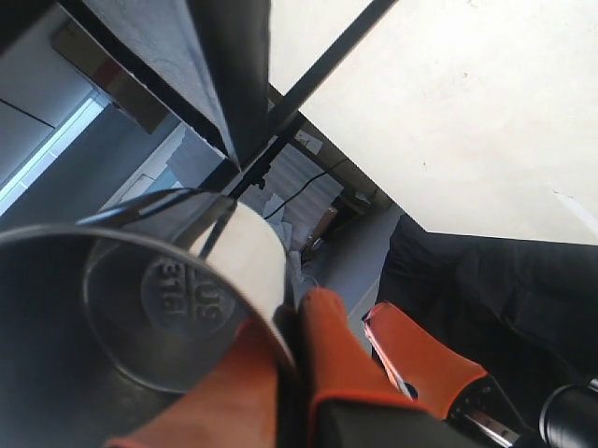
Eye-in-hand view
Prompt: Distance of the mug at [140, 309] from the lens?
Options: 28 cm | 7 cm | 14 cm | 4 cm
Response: 14 cm

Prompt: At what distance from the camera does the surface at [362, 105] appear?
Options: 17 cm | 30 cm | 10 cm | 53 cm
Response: 53 cm

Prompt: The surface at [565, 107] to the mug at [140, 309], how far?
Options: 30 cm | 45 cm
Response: 30 cm

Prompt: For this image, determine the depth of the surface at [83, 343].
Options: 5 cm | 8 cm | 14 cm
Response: 14 cm

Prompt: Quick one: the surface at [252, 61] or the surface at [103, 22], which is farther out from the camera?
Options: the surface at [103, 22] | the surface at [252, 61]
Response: the surface at [103, 22]

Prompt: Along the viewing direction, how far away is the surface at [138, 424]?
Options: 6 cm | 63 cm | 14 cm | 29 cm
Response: 14 cm

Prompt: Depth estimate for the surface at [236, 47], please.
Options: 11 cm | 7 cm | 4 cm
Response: 11 cm

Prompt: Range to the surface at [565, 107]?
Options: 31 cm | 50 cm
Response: 31 cm

